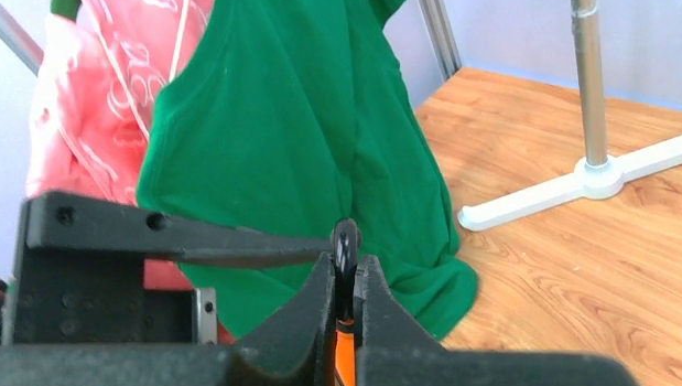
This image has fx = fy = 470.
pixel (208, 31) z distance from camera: 14.6 inches
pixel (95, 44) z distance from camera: 15.8 inches
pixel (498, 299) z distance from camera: 21.6 inches
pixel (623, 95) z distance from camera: 27.1 inches
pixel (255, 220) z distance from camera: 17.1 inches
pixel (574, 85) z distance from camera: 29.4 inches
